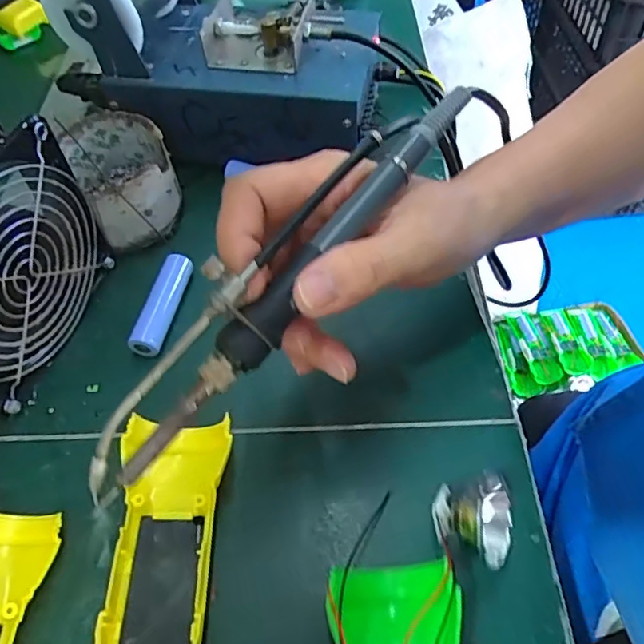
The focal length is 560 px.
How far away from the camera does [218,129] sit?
1.257 feet

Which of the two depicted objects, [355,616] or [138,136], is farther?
[138,136]

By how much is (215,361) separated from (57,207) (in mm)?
158

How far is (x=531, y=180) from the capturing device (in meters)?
0.274

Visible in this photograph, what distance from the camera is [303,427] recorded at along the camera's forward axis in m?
0.301

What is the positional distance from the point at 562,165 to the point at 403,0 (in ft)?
1.276

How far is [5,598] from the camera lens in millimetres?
256

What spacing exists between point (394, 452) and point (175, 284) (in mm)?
163

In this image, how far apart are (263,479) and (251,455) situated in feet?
0.046

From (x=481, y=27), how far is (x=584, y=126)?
1.584ft

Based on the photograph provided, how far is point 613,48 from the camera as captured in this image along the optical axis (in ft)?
3.194

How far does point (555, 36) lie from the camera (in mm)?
1215

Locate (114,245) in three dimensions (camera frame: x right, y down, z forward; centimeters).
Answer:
(-13.6, -5.0, 36.1)

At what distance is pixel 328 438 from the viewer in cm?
29.8

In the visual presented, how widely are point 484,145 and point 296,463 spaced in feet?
2.175

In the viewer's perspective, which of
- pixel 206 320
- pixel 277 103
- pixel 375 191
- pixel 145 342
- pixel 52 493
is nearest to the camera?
pixel 206 320

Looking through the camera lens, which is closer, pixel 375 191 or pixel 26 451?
pixel 375 191

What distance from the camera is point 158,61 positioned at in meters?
0.373

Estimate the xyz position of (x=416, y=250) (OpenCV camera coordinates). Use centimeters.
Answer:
(3.6, -2.8, 21.5)

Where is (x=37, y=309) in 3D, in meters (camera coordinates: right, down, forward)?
(-0.155, -0.007, 0.302)

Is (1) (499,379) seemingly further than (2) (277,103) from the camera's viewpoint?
No

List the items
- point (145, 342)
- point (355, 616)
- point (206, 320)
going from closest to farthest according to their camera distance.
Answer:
point (206, 320)
point (355, 616)
point (145, 342)

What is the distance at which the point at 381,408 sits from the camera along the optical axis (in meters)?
0.303
